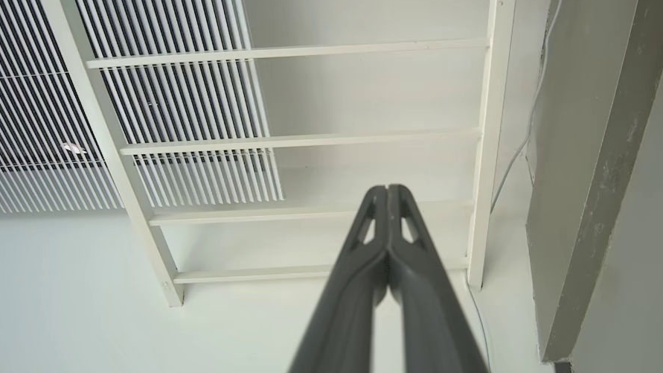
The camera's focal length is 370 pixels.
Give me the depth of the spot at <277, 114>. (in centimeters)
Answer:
106.0 cm
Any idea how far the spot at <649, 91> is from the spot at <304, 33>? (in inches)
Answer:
30.1 in
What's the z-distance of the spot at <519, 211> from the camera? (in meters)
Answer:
1.024 m
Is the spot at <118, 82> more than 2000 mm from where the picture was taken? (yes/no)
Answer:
no
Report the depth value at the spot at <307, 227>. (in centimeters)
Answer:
109.6 cm
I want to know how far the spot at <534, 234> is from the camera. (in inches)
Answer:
37.4 in
